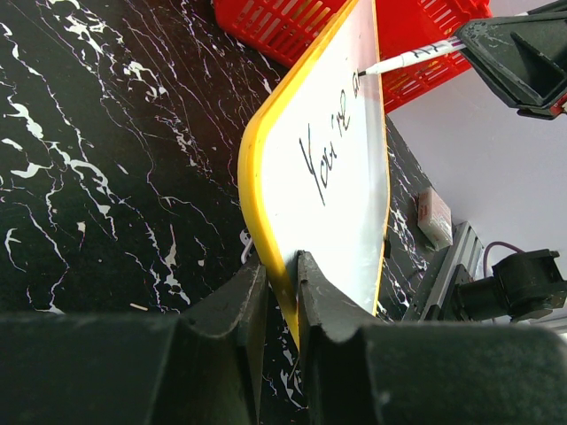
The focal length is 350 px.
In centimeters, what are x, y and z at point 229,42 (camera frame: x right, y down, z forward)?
(-7.3, -22.7, 45.0)

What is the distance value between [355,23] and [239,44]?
25.2 centimetres

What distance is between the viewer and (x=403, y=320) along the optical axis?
0.445 metres

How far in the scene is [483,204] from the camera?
0.771 metres

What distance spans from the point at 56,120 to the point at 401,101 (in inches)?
21.78

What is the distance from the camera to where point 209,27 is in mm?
436

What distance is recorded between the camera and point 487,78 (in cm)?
26.5

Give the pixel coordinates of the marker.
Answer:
(407, 61)

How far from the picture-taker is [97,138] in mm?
264

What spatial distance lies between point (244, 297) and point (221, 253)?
0.676 ft

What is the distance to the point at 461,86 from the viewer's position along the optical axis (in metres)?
0.720

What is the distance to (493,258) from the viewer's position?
791 mm

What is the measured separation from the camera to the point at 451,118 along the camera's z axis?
29.50 inches

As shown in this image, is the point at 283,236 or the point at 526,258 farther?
the point at 526,258

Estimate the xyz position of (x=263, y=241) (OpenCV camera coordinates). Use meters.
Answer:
(-0.007, 0.009, 0.118)

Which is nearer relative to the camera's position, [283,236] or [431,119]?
[283,236]

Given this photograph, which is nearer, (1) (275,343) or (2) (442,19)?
(1) (275,343)

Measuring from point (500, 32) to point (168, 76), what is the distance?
0.292 metres
